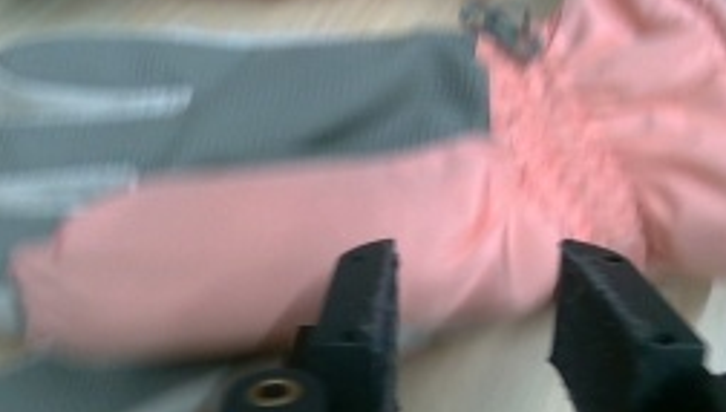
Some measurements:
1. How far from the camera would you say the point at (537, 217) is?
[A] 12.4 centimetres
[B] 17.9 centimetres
A
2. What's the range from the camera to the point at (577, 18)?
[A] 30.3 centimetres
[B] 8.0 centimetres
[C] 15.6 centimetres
C
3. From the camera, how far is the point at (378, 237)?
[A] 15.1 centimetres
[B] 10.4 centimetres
B
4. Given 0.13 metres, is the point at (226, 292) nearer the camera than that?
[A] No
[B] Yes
B
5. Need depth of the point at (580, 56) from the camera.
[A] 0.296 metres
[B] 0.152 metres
B
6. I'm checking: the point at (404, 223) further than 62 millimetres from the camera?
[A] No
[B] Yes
B
